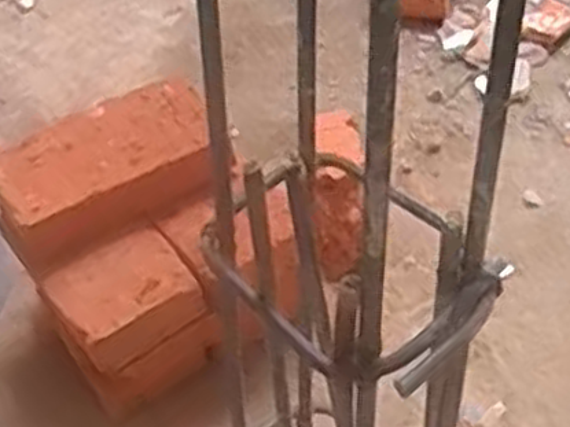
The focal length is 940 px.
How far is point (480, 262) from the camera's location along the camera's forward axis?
0.372m

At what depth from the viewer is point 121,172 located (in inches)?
31.37

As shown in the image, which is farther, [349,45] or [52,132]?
[349,45]

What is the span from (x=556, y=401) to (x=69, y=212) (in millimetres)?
453

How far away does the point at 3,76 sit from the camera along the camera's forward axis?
1.205m

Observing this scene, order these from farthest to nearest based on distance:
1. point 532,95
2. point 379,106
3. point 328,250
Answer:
1. point 532,95
2. point 328,250
3. point 379,106

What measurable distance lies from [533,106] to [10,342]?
614 mm

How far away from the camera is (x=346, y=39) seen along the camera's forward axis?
3.832ft

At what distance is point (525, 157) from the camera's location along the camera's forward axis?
1.018m

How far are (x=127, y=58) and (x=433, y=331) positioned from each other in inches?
36.34

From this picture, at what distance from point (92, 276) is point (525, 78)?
572 mm

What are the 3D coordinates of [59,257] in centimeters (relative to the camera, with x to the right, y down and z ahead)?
(-18.9, 3.7, 80.2)

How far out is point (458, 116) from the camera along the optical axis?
3.497 feet

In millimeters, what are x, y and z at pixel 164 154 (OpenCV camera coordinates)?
(-102, -50, 803)

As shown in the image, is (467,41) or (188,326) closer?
(188,326)

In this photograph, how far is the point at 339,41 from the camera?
3.813 ft

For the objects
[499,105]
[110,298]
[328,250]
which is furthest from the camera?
[328,250]

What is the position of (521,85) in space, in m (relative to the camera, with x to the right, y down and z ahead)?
(0.275, -0.149, 1.085)

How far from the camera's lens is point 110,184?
791mm

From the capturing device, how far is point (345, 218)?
909mm

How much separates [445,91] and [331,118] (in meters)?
0.213

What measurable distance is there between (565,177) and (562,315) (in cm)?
17.9

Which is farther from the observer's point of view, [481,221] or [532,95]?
[532,95]
